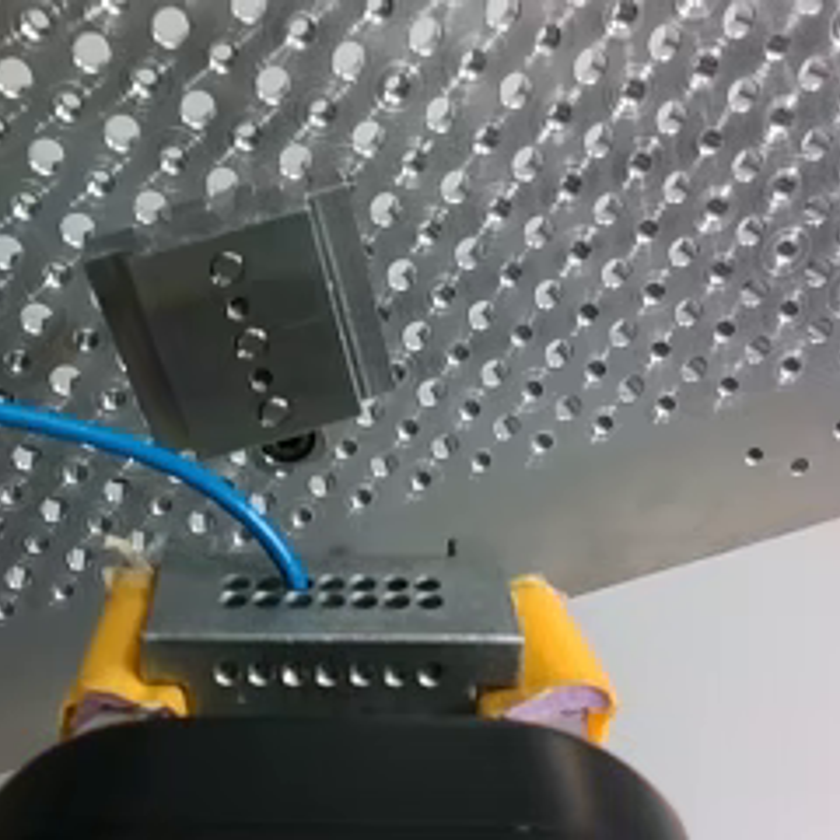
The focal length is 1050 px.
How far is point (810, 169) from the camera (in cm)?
29.7
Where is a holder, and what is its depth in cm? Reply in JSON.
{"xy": [243, 323], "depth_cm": 17.5}
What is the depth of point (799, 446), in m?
0.34
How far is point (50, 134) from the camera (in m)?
0.27
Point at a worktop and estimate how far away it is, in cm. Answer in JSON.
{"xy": [663, 229], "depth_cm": 30.0}
